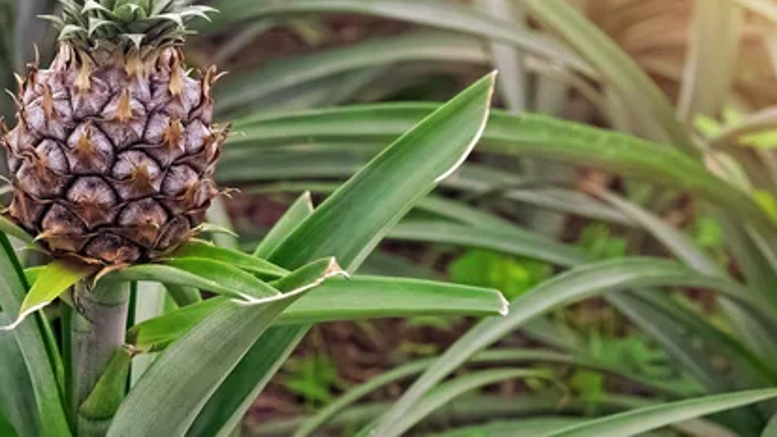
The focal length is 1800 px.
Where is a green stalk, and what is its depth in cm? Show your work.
Position in the image: (96, 334)
Opposite edges: (78, 413), (108, 281)
Apparent span = √((108 − 78)² + (413 − 281)²) = 135 px
True span ≈ 8.6 cm
Distance from the camera = focal length × true span ÷ apparent span = 1800 × 8.6 ÷ 135 = 114.7 cm
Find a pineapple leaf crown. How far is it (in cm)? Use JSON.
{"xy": [123, 4], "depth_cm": 106.4}
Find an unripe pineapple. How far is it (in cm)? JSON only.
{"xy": [115, 123], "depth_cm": 107.4}
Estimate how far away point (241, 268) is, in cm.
108.6
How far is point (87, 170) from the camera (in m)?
1.072
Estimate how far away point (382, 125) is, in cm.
147.5
